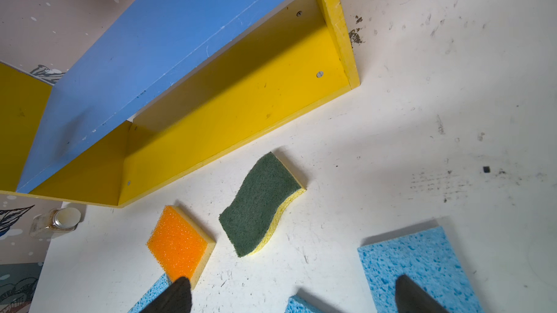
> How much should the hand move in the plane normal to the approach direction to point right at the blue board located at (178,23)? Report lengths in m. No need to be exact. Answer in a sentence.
The sideways and vertical offset from the gripper's axis to the blue board located at (178,23) is 0.11m to the left and 0.12m up.
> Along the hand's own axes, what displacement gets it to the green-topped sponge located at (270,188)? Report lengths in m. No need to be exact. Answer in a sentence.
Move 0.03m to the left, 0.05m down and 0.15m forward.
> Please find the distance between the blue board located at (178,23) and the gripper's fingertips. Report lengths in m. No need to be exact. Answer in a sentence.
I estimate 0.25m.
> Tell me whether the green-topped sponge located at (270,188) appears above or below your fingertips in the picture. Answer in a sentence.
The green-topped sponge located at (270,188) appears above the fingertips in the picture.
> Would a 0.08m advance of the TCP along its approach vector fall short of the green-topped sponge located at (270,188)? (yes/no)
yes
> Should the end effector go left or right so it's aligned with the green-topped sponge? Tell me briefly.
From what I can see, left.
